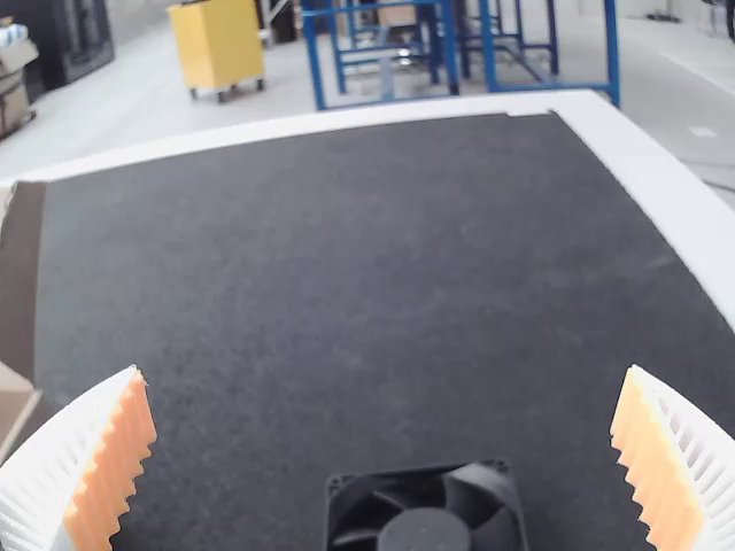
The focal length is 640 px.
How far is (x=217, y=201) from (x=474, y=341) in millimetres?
440

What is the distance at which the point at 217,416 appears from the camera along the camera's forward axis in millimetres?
408

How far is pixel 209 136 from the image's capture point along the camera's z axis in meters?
1.079

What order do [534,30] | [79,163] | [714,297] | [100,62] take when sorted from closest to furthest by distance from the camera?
[714,297] → [79,163] → [534,30] → [100,62]

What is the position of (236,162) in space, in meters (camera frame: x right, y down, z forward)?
(-0.206, -0.187, 0.899)

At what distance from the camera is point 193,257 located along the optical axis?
63.2 centimetres

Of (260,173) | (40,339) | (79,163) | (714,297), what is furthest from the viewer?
(79,163)

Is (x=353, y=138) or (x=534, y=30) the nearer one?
(x=353, y=138)

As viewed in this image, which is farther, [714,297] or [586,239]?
[586,239]

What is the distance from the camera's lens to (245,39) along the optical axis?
14.504 feet

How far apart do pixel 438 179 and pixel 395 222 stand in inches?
4.75

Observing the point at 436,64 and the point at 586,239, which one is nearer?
the point at 586,239

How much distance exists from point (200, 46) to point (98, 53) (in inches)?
126.64

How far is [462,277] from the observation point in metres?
0.532

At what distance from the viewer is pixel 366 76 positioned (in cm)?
440.8

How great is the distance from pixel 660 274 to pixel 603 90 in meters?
3.109

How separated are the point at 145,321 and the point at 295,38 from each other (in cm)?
675.5

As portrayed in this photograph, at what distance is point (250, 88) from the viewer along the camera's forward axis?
4752mm

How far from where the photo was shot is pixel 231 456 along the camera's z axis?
372 mm

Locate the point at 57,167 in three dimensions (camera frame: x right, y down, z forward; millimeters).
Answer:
(-644, -248, 1107)

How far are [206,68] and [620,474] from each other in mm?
4637

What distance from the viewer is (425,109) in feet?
3.382

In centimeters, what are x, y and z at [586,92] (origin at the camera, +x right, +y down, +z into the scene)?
(39.1, -36.7, 107.0)
